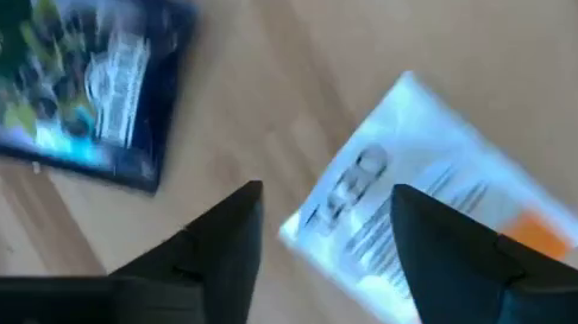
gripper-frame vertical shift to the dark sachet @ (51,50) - 4.0 centimetres up
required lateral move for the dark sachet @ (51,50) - left
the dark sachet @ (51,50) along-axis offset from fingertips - 2.5 centimetres
